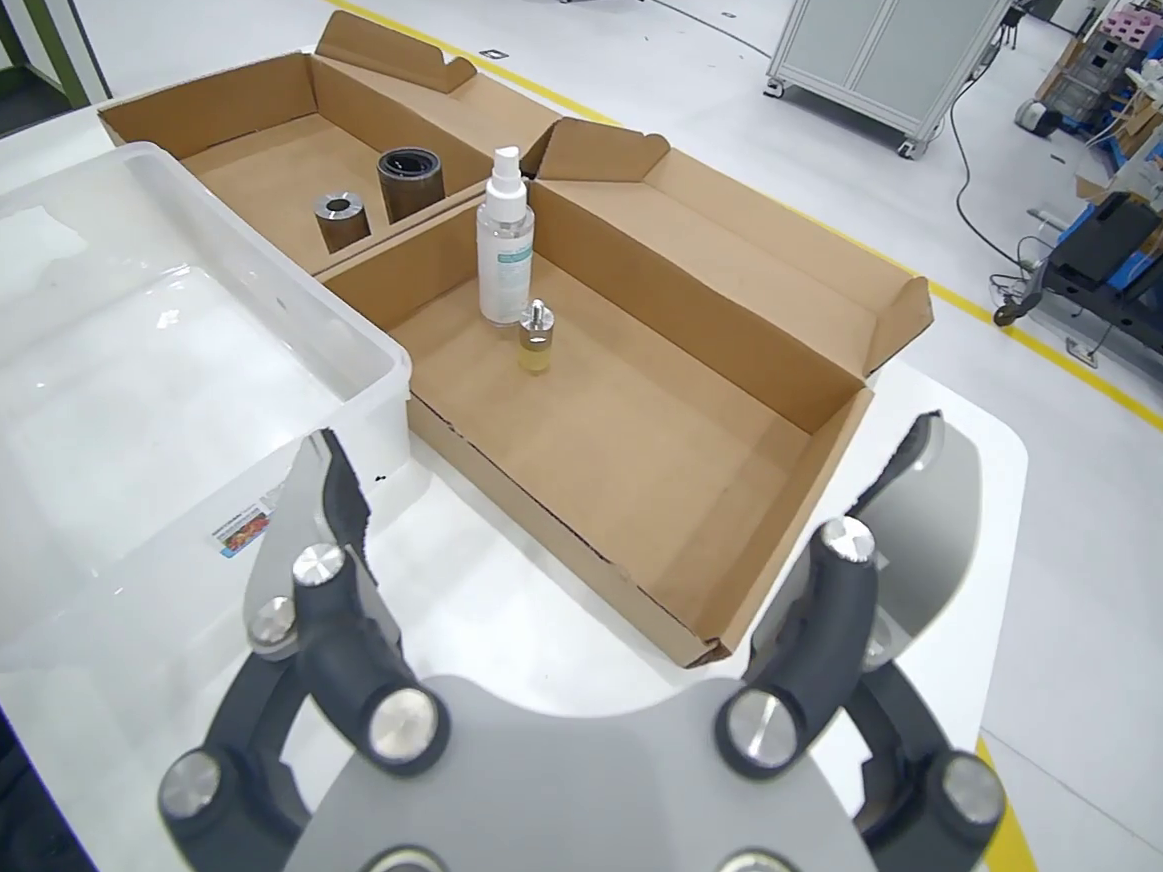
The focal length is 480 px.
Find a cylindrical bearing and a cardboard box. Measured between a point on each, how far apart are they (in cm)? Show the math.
Cylindrical bearing: at (343, 218), depth: about 37.1 cm
Cardboard box: at (681, 438), depth: about 36.1 cm
Gap in the image plane: about 31.3 cm
Depth gap = 37.1 - 36.1 = 1.0 cm
Distance = sqrt(gap in the image plane^2 + depth gap^2) = sqrt(31.3^2 + 1.0^2) = 31.3 cm
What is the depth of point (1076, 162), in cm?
317.6
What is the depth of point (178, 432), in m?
0.308
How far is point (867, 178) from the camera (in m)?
2.265
